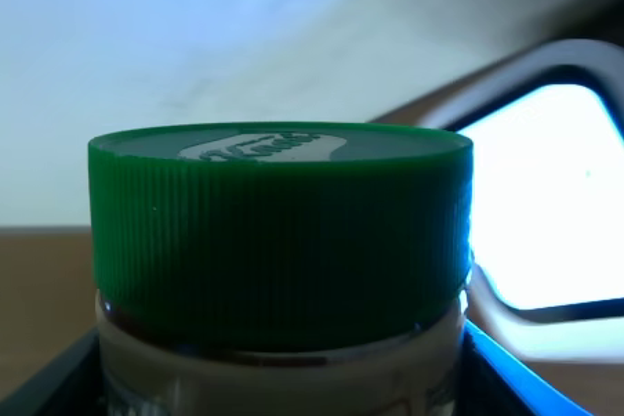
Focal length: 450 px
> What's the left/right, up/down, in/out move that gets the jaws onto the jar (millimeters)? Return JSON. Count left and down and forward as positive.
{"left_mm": -2, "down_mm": -42, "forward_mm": -20}
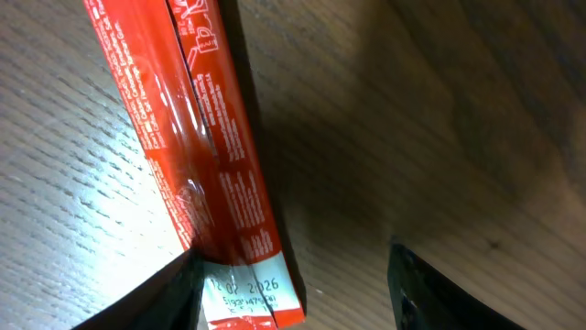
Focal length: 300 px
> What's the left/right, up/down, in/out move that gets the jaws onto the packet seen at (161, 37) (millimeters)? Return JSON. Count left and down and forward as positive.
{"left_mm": 30, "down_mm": -69, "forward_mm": 4}
